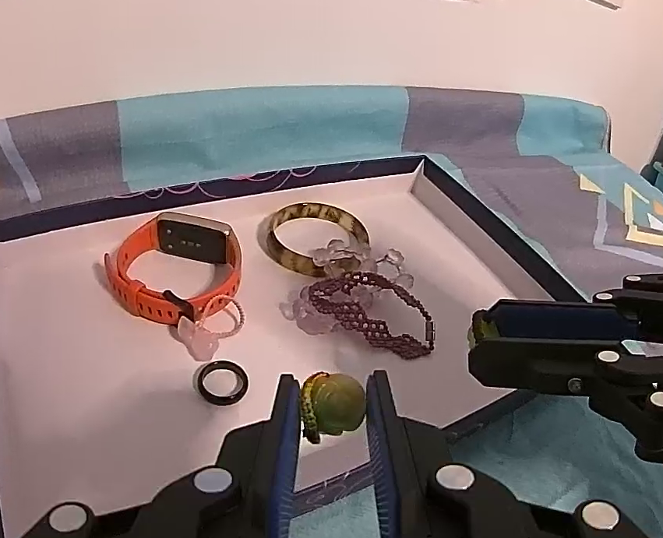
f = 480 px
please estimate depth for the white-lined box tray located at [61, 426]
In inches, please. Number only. 6.6
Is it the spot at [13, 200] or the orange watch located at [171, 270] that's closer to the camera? orange watch located at [171, 270]
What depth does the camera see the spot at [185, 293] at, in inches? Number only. 9.4
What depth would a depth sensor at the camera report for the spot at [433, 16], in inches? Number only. 15.4
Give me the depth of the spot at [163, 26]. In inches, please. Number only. 11.6
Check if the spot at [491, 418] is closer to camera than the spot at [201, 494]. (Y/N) N.
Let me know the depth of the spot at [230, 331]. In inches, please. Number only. 8.8
